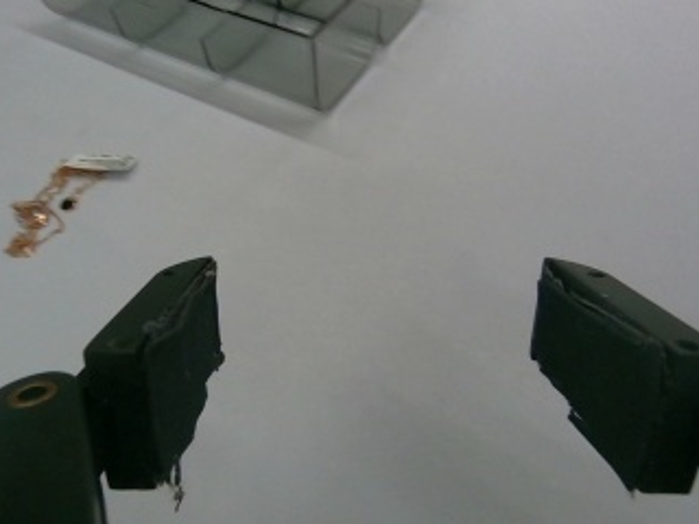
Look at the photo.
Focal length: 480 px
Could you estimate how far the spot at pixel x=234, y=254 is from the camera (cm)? Around 18.9 cm.
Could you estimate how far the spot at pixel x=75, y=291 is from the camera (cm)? Around 17.9 cm.
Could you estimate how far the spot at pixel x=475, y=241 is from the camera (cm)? Around 19.4 cm.
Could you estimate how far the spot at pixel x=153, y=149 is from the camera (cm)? Around 21.8 cm.
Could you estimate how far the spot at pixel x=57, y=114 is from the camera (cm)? Around 23.1 cm.
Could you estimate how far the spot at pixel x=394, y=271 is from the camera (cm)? Around 18.5 cm.
